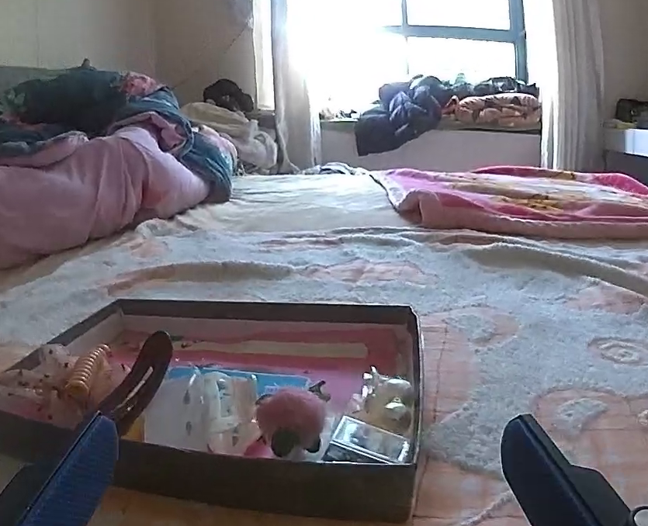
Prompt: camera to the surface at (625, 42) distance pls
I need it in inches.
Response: 93.1 inches

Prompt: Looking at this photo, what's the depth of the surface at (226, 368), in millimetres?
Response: 387 millimetres

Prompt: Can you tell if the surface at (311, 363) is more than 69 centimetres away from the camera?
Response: no

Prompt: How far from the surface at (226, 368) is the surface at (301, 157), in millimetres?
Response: 2459 millimetres

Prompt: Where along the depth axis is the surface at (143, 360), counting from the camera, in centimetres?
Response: 30.7 centimetres

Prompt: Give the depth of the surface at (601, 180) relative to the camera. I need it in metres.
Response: 1.449 metres

